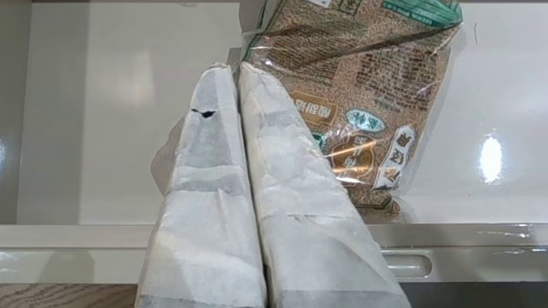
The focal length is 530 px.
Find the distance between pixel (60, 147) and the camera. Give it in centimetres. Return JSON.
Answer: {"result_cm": 50.8}
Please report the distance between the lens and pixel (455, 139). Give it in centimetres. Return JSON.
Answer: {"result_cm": 57.8}
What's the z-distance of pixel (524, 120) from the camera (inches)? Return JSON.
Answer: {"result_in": 23.3}
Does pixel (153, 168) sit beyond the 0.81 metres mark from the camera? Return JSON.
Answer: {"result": false}
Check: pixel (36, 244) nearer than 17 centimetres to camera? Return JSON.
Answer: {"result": false}
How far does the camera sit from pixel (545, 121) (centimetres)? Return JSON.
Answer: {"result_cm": 59.6}
